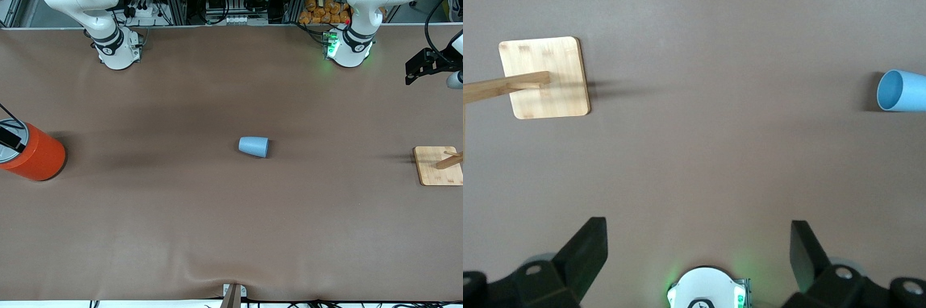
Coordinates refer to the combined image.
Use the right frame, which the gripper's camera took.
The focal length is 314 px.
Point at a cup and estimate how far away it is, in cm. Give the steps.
Position in the image: (914, 91)
Opposite edges: (913, 72), (913, 111)
Apparent size = 111 - 72 = 39 px
Actual size ≈ 7.2 cm
Distance from the camera = focal length * actual size / apparent size = 314 * 7.2 / 39 = 58.0 cm
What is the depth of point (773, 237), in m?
0.721
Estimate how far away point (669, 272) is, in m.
0.752
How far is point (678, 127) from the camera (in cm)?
66.3
